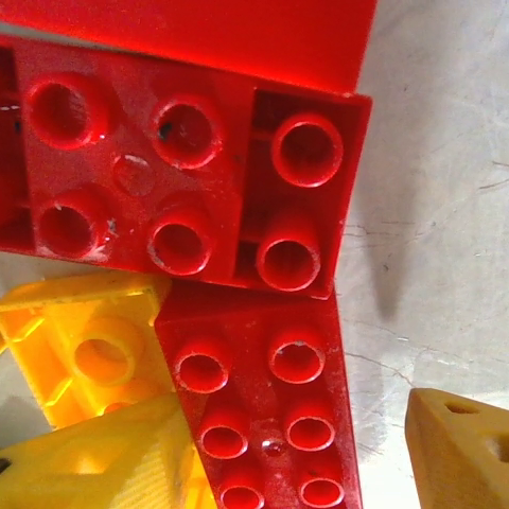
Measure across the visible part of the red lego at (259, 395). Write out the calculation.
Physical size: about 3.0 cm
Edges: (182, 406), (347, 384)
Size in the image = sqrt((347 - 182)^2 + (406 - 384)^2) = 166 px
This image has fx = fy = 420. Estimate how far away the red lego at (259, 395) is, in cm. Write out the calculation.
Depth = focal length * physical size / size in the image = 420 * 3.0 / 166 = 7.6 cm
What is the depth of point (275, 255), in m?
0.063
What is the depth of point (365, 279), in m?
0.087
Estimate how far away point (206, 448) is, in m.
0.075
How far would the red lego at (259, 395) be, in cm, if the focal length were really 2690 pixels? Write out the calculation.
Depth = focal length * physical size / size in the image = 2690 * 3.0 / 166 = 48.6 cm
